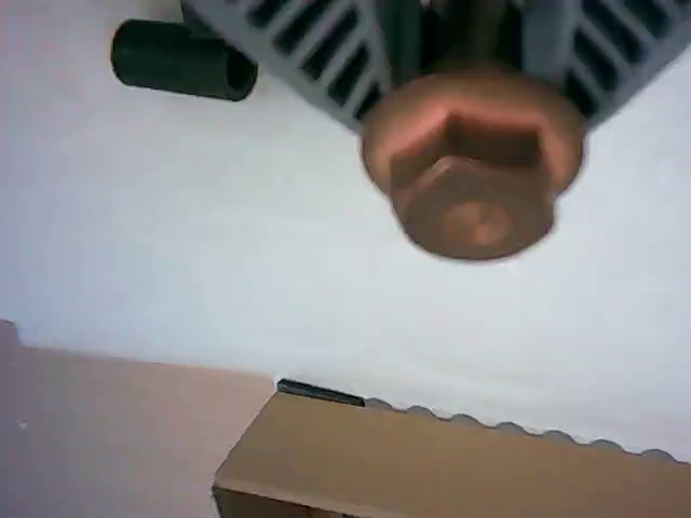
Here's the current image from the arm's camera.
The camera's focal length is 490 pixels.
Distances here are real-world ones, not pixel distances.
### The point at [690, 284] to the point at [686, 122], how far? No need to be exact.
0.04m

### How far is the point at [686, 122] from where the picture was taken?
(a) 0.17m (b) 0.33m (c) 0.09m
c

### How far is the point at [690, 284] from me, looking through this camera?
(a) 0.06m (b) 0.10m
b

